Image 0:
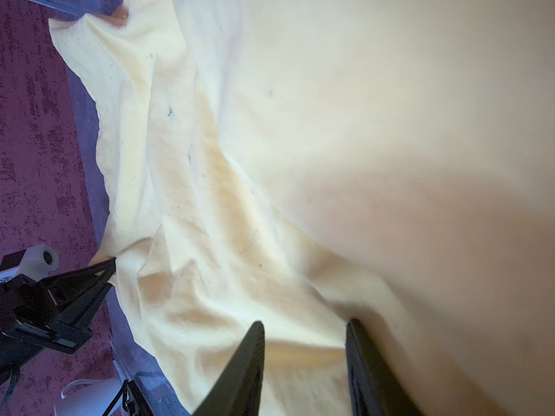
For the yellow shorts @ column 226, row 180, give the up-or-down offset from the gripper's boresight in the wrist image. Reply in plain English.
About 42 millimeters up.

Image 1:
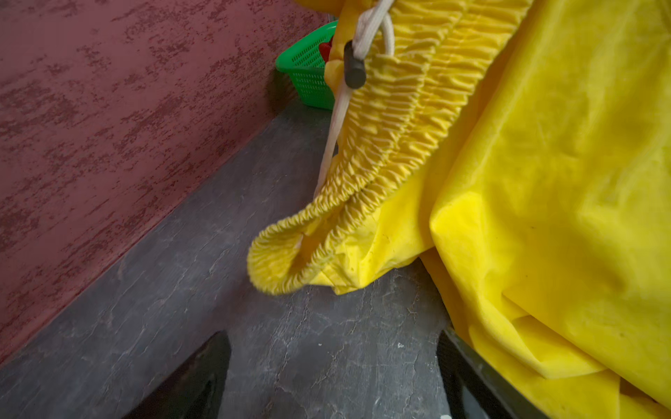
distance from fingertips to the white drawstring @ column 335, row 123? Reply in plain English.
92 millimeters.

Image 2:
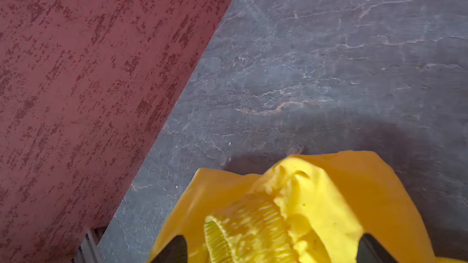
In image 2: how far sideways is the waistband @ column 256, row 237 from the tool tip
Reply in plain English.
Around 7 millimeters left.

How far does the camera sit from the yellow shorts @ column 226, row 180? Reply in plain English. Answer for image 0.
122 millimeters or so.

